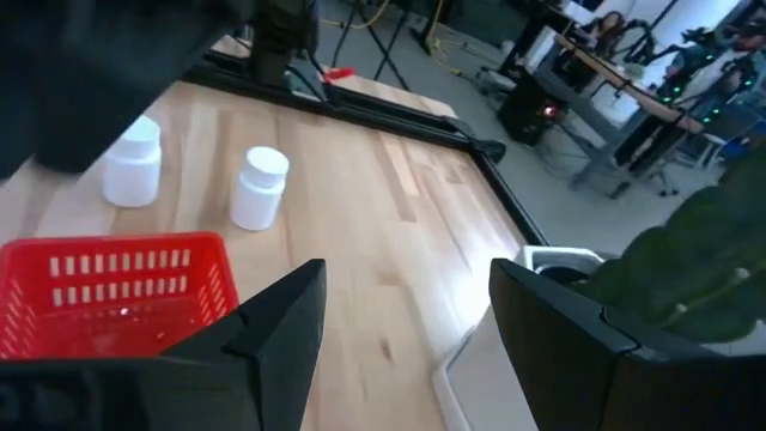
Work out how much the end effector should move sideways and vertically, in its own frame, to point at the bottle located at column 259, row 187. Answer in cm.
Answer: Left: 11.5 centimeters; down: 4.0 centimeters
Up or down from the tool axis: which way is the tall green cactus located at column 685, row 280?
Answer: Down
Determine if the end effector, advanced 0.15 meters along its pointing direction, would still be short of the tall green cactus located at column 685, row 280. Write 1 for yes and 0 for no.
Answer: 0
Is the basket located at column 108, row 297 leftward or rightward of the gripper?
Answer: Left
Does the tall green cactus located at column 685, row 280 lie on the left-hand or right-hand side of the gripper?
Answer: Right
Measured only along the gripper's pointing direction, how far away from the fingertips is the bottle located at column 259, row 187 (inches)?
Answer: 8.7 inches
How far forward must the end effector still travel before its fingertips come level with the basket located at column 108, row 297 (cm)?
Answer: 12.3 centimeters
